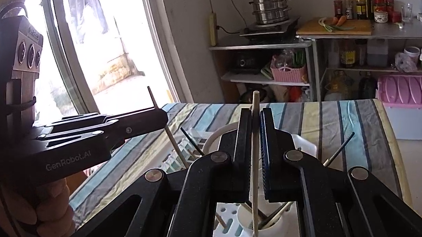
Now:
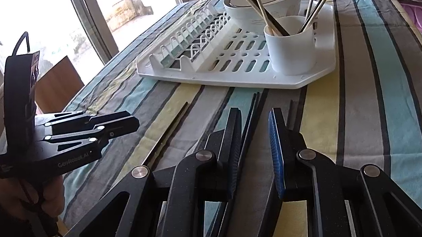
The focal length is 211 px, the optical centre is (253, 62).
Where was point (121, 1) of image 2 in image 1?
[116, 58]
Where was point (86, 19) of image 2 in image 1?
[76, 96]
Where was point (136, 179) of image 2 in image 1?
on the gripper
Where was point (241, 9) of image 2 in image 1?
hidden
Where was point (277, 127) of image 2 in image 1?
on the gripper
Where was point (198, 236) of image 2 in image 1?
on the gripper
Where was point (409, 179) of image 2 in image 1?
out of view
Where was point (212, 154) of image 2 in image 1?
on the gripper
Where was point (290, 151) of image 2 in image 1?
on the gripper
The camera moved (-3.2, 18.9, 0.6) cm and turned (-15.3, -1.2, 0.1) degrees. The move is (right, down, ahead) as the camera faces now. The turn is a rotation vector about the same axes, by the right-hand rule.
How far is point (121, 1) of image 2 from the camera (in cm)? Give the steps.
Match in image 1: (116, 58)
Lens distortion: too large to triangulate
Depth by eye: about 318.4 cm
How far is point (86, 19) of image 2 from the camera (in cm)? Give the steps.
Match in image 1: (76, 96)
Lens distortion: too large to triangulate
Depth by eye: about 83.1 cm
